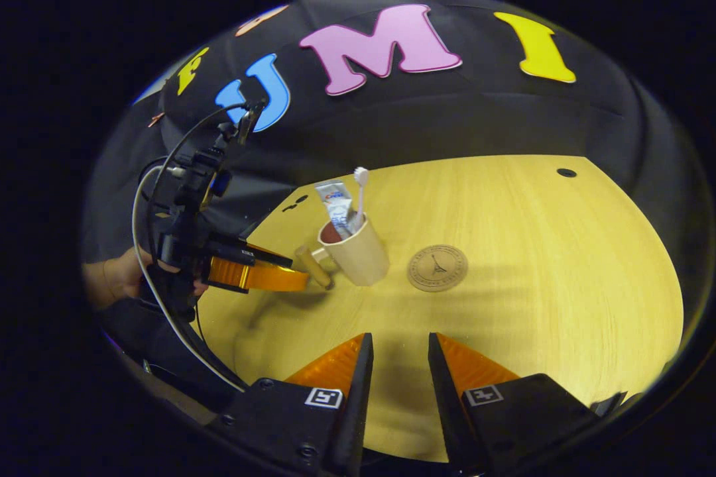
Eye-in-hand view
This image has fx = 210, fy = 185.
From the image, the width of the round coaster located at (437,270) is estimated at 8.5 cm.
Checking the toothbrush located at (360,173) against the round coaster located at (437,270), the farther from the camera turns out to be the round coaster.
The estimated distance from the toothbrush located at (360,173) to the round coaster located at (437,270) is 17.6 cm.
